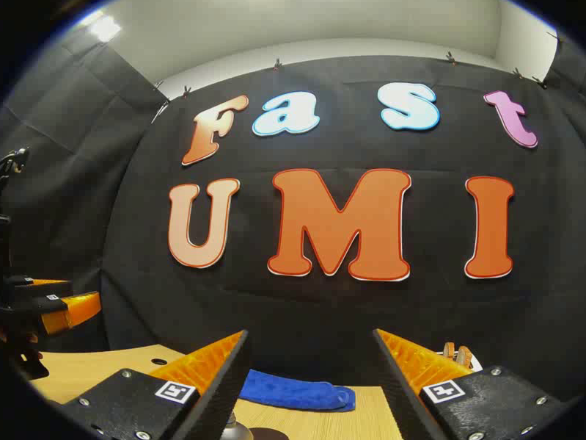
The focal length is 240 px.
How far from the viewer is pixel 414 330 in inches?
17.03

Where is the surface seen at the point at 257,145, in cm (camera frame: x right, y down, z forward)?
(-11.7, -27.6, 72.7)

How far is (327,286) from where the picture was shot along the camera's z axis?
0.519 m

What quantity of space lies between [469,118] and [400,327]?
0.774 m

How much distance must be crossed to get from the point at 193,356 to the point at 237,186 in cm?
61.2

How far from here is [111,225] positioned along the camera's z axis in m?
0.754

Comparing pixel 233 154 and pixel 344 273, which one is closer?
pixel 344 273

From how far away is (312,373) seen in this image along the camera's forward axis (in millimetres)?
478

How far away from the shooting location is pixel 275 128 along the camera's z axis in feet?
2.472

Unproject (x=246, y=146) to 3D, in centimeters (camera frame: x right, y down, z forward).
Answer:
(-15.8, -27.6, 73.8)

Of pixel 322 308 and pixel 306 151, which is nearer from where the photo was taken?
pixel 322 308

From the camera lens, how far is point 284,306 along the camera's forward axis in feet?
1.757

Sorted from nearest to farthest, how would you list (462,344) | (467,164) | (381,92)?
(462,344) → (467,164) → (381,92)

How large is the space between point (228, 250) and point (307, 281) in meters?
0.232

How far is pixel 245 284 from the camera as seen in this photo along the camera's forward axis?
0.575 metres

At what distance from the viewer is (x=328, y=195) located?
0.581 m

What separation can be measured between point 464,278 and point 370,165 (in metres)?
0.403
